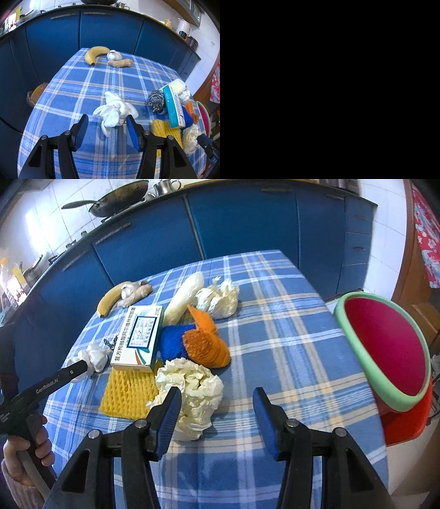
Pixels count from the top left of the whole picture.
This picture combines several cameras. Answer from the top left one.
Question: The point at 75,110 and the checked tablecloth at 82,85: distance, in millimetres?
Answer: approximately 67 millimetres

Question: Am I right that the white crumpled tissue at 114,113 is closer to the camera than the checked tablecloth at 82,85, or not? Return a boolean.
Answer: true

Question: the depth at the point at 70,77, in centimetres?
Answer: approximately 20.7 centimetres

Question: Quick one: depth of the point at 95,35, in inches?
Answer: approximately 16.1 inches

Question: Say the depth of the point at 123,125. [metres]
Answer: approximately 0.144 metres

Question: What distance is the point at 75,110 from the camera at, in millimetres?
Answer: approximately 149 millimetres

